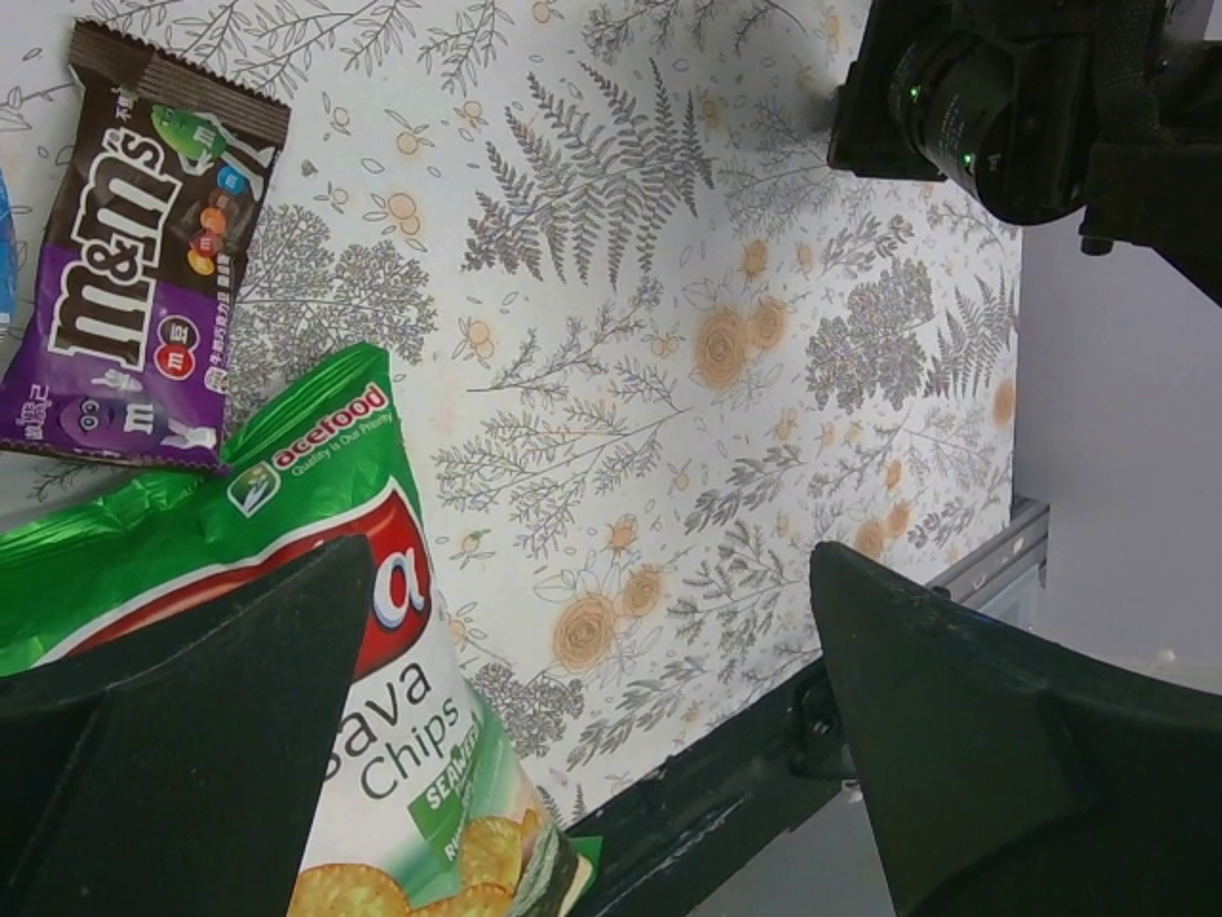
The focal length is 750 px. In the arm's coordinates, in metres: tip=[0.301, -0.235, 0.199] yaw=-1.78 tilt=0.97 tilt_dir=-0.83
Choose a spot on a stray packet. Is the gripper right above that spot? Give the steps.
Stray packet: at (117, 377)
Going straight down, the gripper lands at: (353, 479)
Gap right in the image: about -0.059 m
Gap up in the image: about 0.033 m
Image right, in the arm's axes = (cos(yaw), sin(yaw)) = (cos(-1.78), sin(-1.78)) = (-0.208, -0.978)
Image up, in the arm's axes = (-sin(yaw), cos(yaw)) = (0.978, -0.208)
Move = gap right * image right + gap up * image up = -0.059 * (-0.208, -0.978) + 0.033 * (0.978, -0.208) = (0.045, 0.051) m
Target = tip + move = (0.301, -0.235) + (0.045, 0.051) = (0.346, -0.184) m
Length of the move = sqrt(0.045^2 + 0.051^2) = 0.068 m
Lined up (within 0.02 m)? 0.068 >= 0.02, so no
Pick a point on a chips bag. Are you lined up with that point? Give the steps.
Chips bag: at (434, 826)
Going straight down, the gripper lands at: (353, 479)
Gap right in the image: about 0.012 m
Gap up in the image: about -0.114 m
Image right, in the arm's axes = (cos(yaw), sin(yaw)) = (cos(-1.78), sin(-1.78)) = (-0.208, -0.978)
Image up, in the arm's axes = (-sin(yaw), cos(yaw)) = (0.978, -0.208)
Move = gap right * image right + gap up * image up = 0.012 * (-0.208, -0.978) + (-0.114) * (0.978, -0.208) = (-0.114, 0.012) m
Target = tip + move = (0.301, -0.235) + (-0.114, 0.012) = (0.187, -0.223) m
Length of the move = sqrt((-0.114)^2 + 0.012^2) = 0.115 m
Lined up (within 0.02 m)? 0.115 >= 0.02, so no
